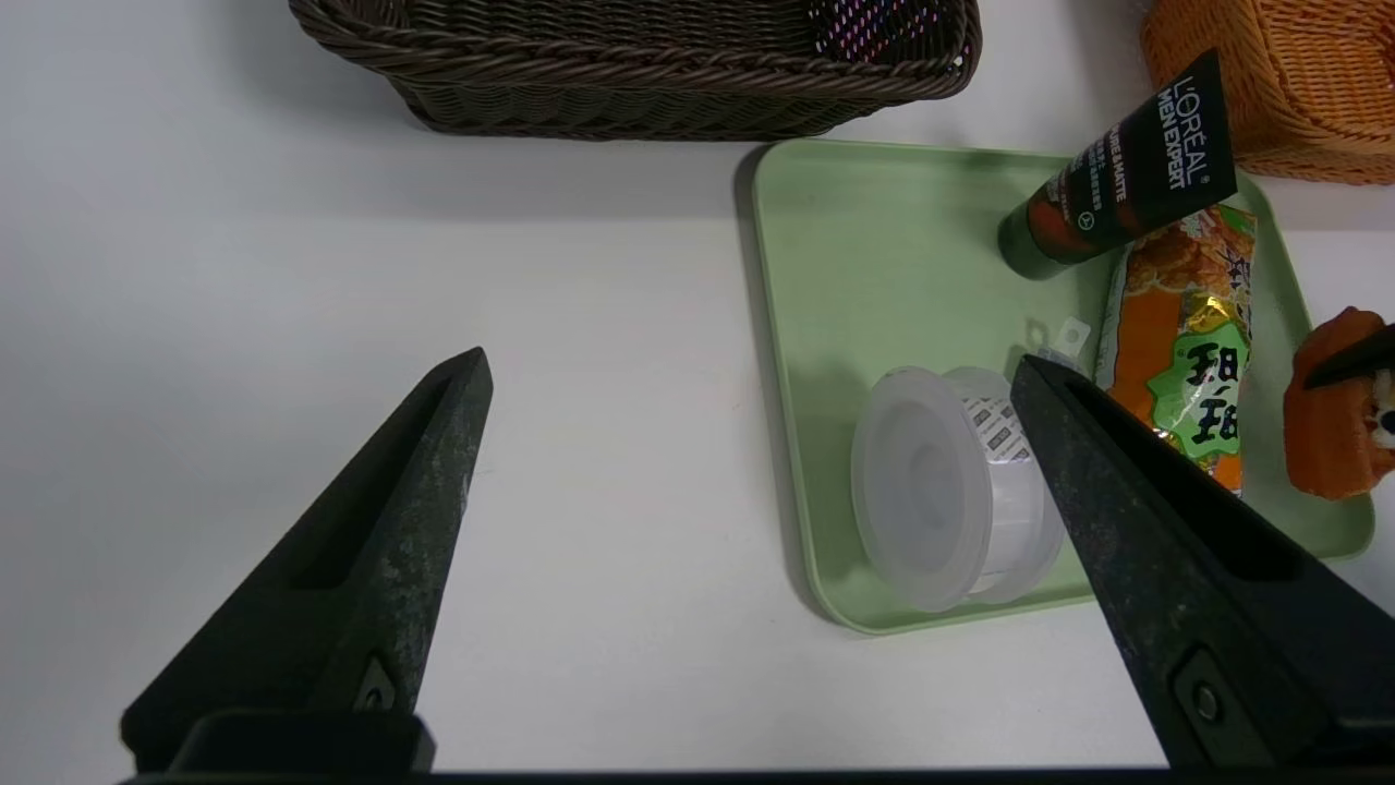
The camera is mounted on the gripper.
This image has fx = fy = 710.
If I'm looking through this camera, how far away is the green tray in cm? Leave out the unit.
40.3
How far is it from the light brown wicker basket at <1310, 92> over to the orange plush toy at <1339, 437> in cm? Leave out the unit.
31.5
